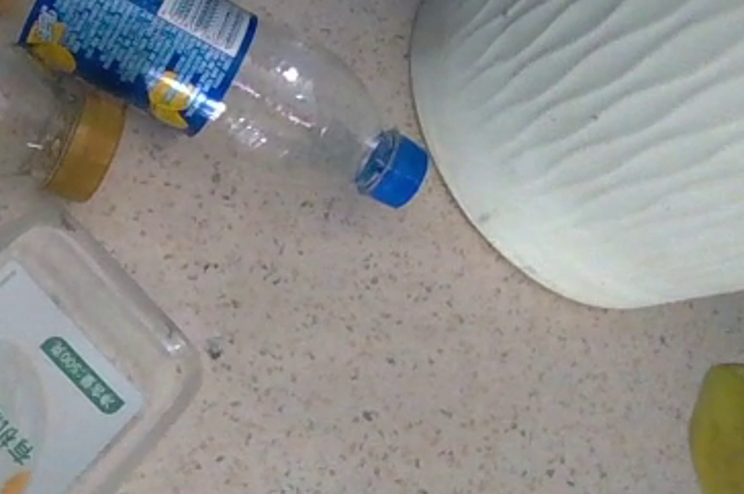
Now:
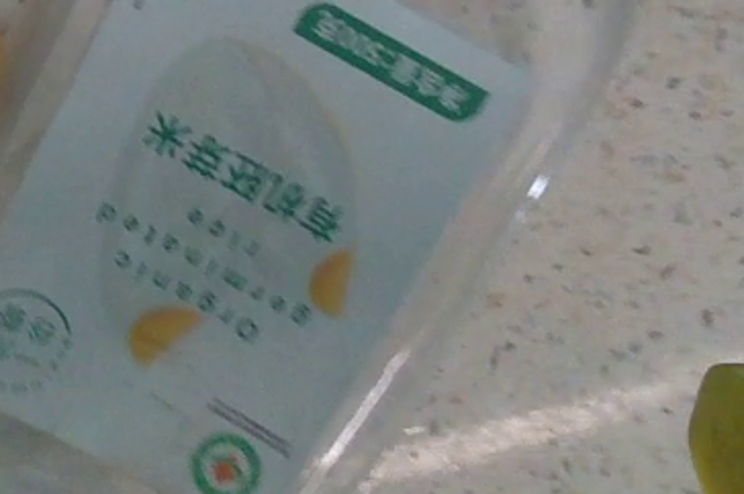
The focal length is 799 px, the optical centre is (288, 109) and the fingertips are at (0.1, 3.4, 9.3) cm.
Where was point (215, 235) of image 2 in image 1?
out of view
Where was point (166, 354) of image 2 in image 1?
out of view
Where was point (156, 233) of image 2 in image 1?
out of view
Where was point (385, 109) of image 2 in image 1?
[72, 398]
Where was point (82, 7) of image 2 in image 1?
out of view
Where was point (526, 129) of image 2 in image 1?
[137, 425]
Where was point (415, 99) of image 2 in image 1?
[88, 396]
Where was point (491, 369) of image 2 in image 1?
out of view
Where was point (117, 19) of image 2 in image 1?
out of view
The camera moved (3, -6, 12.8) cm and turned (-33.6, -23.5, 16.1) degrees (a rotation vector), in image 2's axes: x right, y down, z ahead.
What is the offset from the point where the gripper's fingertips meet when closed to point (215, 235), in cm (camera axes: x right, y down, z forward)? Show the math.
In image 1: out of view, so can't triangulate
Estimated depth ~ 12.3 cm
Right of the camera = (x - centre x) * depth / focal length = (215 - 288) * 12.3 / 799 = -1.1 cm
Down from the camera = (y - centre y) * depth / focal length = (235 - 109) * 12.3 / 799 = 1.9 cm
Offset = (right, down, depth) - fingertips = (-1.1, 1.9, 12.3) - (0.1, 3.4, 9.3) = (-1.2, -1.5, 3.0) cm
Between the fingers? no
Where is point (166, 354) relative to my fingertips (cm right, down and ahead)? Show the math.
In image 1: out of view, so can't triangulate
Estimated depth ~ 12.5 cm
Right of the camera = (x - centre x) * depth / focal length = (166 - 288) * 12.5 / 799 = -1.9 cm
Down from the camera = (y - centre y) * depth / focal length = (354 - 109) * 12.5 / 799 = 3.8 cm
Offset = (right, down, depth) - fingertips = (-1.9, 3.8, 12.5) - (0.1, 3.4, 9.3) = (-2.0, 0.4, 3.2) cm
Between the fingers? no
